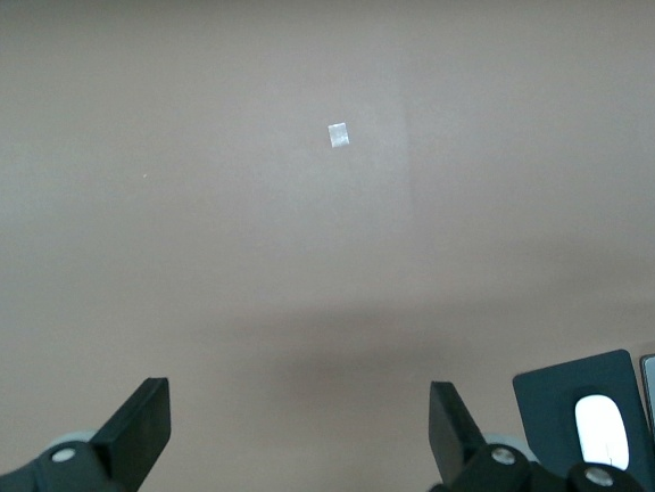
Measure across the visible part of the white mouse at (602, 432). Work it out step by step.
True span: about 5.9 cm
Endpoints: (579, 437), (624, 429)
Span in the image = sqrt((624 - 579)^2 + (437 - 429)^2) = 46 px
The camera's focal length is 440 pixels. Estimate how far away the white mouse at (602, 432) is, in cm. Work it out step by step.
Distance = focal length * true span / span in the image = 440 * 5.9 / 46 = 56.4 cm
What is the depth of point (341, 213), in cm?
60.9
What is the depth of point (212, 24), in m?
0.61
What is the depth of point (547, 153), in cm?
59.2
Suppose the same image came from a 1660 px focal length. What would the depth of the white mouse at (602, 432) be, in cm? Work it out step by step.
Distance = focal length * true span / span in the image = 1660 * 5.9 / 46 = 212.9 cm
